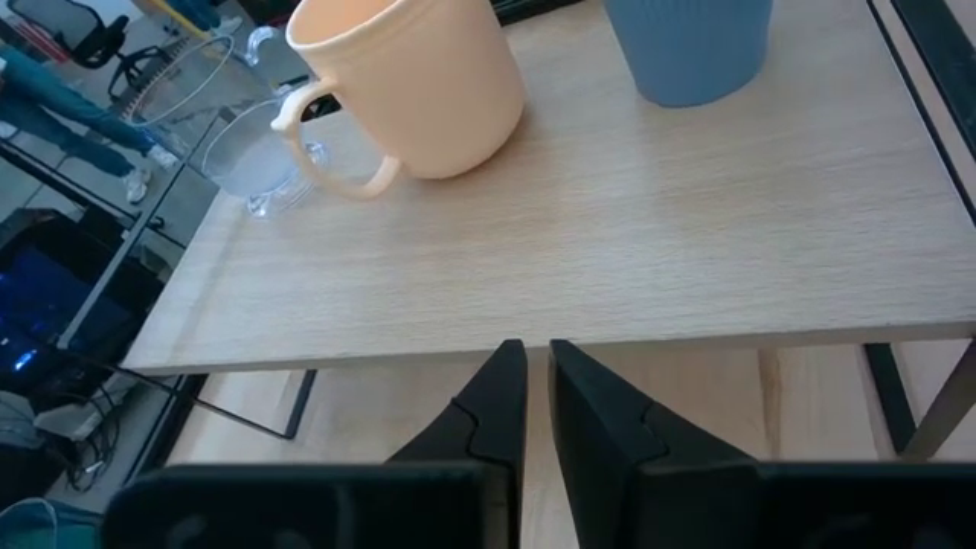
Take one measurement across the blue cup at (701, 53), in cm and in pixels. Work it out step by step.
Actual size ~ 5.8 cm
Endpoints: (624, 53), (764, 53)
Size in the image = 764 - 624 = 140 px
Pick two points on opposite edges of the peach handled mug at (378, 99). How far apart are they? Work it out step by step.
Actual size ~ 10.9 cm
Endpoints: (287, 99), (523, 99)
Size in the image = 523 - 287 = 236 px
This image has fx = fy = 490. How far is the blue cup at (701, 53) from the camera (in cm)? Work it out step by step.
Depth = focal length * actual size / size in the image = 490 * 5.8 / 140 = 20.3 cm
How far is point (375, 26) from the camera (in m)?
0.181
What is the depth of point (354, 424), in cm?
38.3
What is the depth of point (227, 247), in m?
0.316
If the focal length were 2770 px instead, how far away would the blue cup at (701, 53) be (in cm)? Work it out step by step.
Depth = focal length * actual size / size in the image = 2770 * 5.8 / 140 = 114.8 cm
